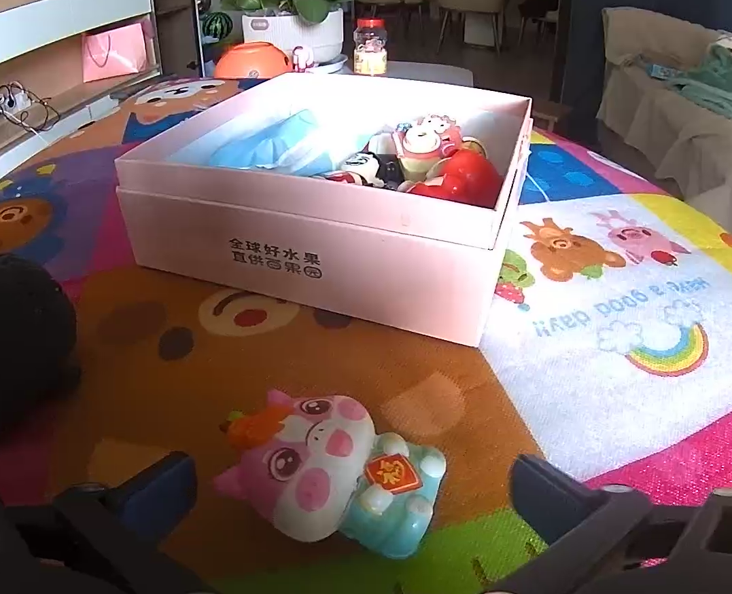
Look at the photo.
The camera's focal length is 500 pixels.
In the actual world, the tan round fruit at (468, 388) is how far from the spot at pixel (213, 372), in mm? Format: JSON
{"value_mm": null}

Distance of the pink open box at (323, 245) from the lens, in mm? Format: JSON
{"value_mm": 214}

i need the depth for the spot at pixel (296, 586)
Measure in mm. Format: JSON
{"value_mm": 135}

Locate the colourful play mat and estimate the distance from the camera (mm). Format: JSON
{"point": [648, 394], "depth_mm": 194}

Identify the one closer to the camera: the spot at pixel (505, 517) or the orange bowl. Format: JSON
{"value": "spot at pixel (505, 517)"}

